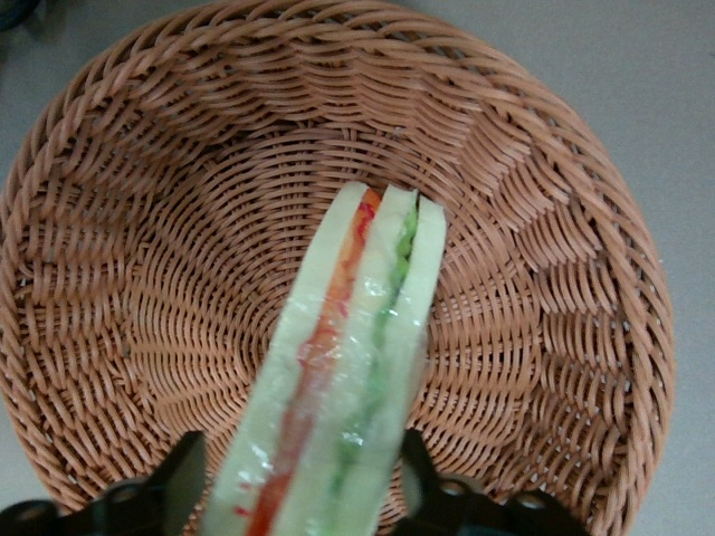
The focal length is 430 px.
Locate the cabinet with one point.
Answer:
I don't see a cabinet.
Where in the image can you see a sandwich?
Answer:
(x=358, y=336)
